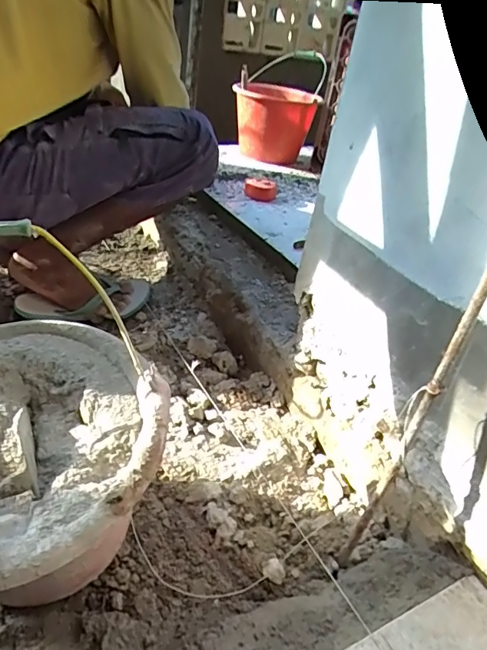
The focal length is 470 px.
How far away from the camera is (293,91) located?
1.52 meters

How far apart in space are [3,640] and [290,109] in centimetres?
142.8

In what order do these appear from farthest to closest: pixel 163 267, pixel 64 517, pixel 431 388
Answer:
1. pixel 163 267
2. pixel 431 388
3. pixel 64 517

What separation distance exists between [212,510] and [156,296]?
56.6 cm

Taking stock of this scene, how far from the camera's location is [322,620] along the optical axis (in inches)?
18.27

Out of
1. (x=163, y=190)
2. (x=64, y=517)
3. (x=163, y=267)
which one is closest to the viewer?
(x=64, y=517)

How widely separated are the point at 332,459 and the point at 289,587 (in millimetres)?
210

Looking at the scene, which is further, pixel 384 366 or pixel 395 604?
pixel 384 366

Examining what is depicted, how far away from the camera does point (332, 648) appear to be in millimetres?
441

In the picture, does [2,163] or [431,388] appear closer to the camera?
[431,388]

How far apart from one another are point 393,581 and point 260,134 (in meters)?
1.29

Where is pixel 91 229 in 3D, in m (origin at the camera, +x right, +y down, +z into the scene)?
(-0.280, -0.176, 0.858)

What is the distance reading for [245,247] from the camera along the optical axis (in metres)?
1.07

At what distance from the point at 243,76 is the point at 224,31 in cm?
76.1

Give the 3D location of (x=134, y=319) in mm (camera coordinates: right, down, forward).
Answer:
(-226, -12, 959)

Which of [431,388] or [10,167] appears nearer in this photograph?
[431,388]

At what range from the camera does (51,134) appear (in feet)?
2.54

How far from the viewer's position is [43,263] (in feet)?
2.92

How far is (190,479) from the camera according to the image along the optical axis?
2.080 feet

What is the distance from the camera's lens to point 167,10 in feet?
2.57

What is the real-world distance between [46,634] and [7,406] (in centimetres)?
22.9

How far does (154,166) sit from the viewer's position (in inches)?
31.16

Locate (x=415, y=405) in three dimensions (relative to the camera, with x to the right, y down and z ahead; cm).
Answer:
(17.1, 8.0, 46.2)
